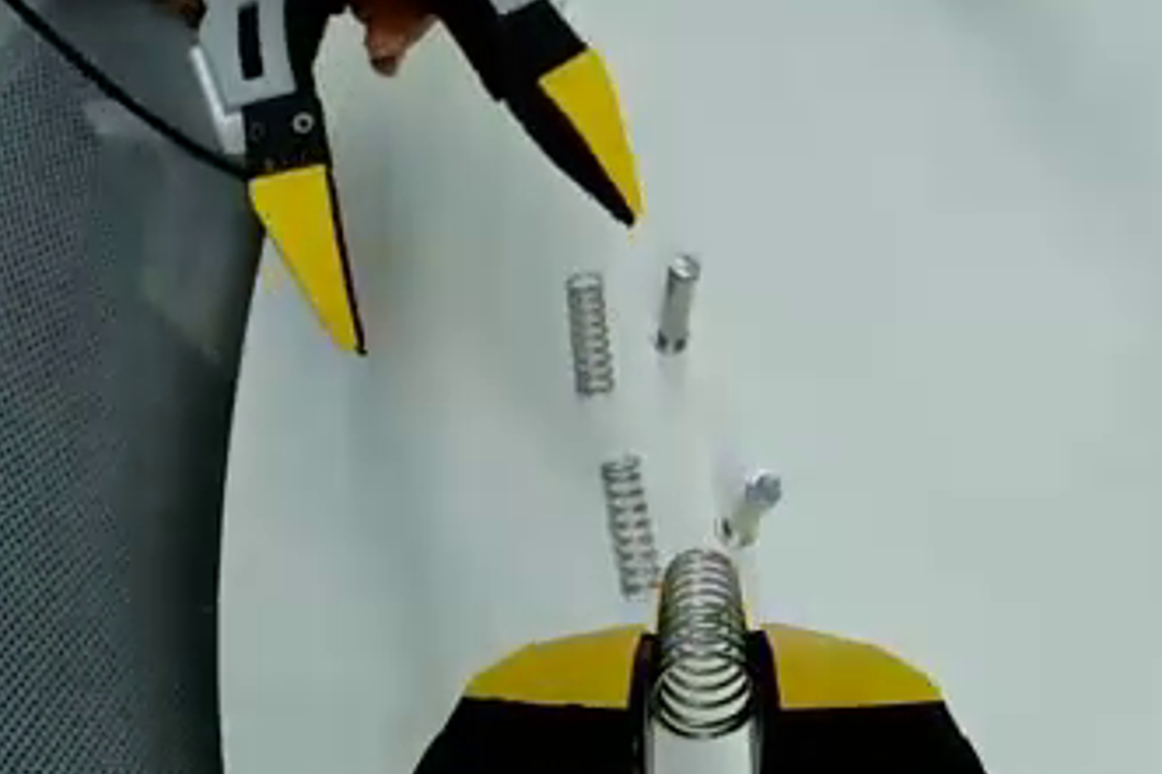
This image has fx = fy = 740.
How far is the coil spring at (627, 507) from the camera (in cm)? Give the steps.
Real size ≈ 5.2 cm
Edges: (619, 460), (642, 592)
Apparent size = √((642 − 619)² + (592 − 460)²) = 134 px
Depth = focal length × real size ÷ apparent size = 740 × 5.2 ÷ 134 = 28.7 cm
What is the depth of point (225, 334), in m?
0.31
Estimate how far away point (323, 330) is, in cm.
30.4
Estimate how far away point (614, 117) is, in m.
0.20
